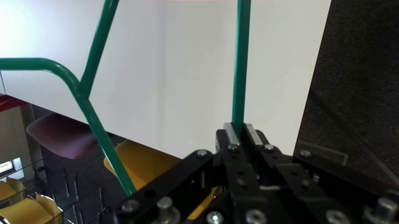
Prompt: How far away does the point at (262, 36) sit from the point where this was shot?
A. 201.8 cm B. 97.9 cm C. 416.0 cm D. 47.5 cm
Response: D. 47.5 cm

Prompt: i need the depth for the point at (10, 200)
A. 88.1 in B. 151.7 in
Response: A. 88.1 in

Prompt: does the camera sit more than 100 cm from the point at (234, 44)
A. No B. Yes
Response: A. No

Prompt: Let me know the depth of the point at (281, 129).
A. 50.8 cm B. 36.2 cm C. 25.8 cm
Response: A. 50.8 cm

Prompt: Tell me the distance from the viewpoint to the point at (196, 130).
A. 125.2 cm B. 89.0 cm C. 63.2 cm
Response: C. 63.2 cm

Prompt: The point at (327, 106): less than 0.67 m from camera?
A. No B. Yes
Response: A. No

